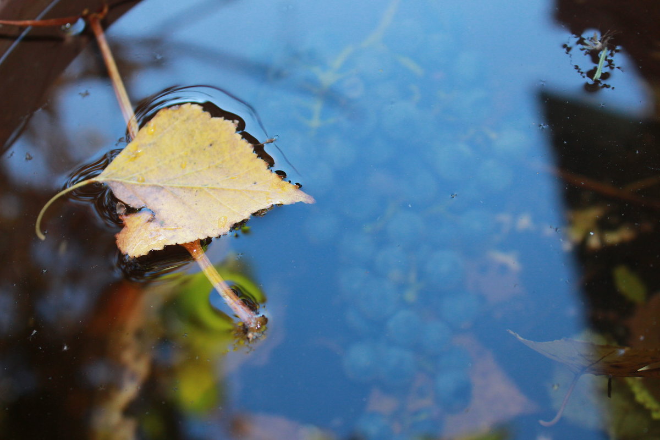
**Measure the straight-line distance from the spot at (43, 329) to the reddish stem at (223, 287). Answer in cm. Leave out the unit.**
5.1

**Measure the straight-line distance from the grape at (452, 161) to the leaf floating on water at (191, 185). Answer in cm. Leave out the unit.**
7.2

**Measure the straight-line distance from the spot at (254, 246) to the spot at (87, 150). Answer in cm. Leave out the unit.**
5.8

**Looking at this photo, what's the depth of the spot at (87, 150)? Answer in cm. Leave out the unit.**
20.0

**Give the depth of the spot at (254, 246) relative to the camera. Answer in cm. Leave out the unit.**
18.8

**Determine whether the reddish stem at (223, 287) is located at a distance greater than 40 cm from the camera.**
Nope

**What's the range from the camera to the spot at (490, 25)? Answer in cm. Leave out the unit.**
21.3

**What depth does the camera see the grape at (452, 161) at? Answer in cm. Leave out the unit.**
19.4

